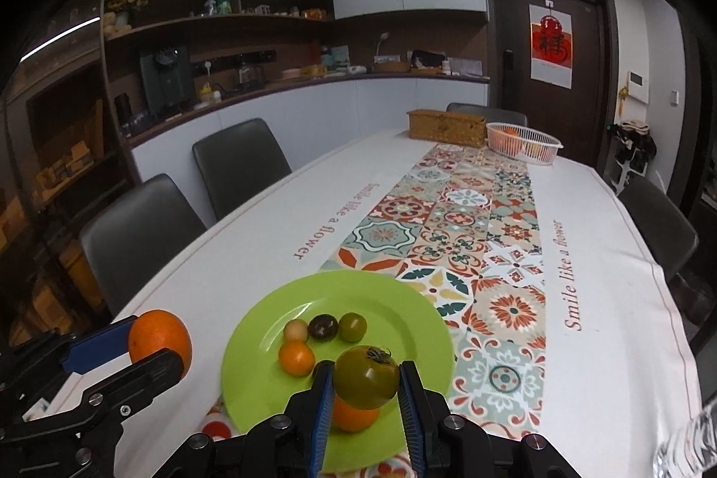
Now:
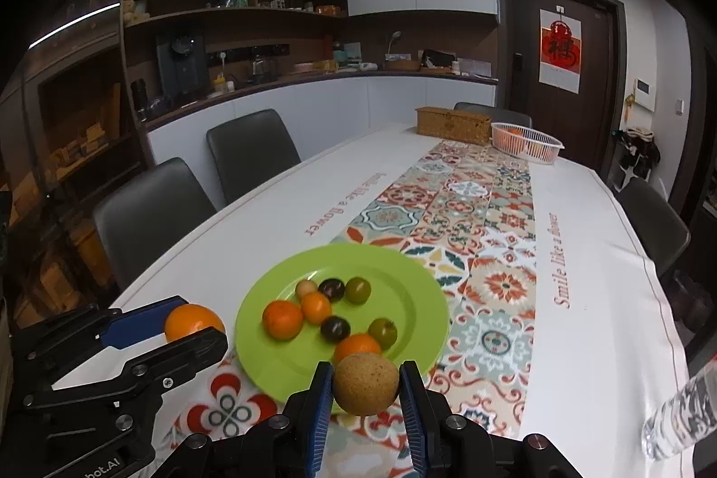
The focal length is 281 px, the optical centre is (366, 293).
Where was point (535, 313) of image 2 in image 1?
[546, 340]
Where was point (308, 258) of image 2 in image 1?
[297, 289]
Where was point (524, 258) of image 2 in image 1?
[531, 275]
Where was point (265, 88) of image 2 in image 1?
[251, 97]
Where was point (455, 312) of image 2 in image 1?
[459, 346]
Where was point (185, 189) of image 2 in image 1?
[172, 206]
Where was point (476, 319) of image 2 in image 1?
[483, 353]
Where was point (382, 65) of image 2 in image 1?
[371, 68]
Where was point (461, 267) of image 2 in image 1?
[464, 292]
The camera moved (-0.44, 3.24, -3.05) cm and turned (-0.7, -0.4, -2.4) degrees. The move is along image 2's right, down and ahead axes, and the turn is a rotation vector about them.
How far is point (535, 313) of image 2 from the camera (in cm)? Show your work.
Same point in image 1: (546, 340)
Lens distortion: too large to triangulate
Depth by eye: about 28.4 cm
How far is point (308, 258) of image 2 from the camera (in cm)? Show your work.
Same point in image 1: (297, 289)
Lens distortion: small
Without the rotation = (297, 289) rotated by (0.7, 0.4, 2.4) degrees = (299, 283)
Disparity in y = 283 - 258 = 25 px
Pixels from centre = 283 - 293 = -10 px
Depth = (focal length * move down - pixels from centre * move ahead) / disparity = (281 * 3.24 - (-10) * (-3.05)) / 25 = (910.44 - 30.5) / 25 = 879.94 / 25 = 35.2 cm
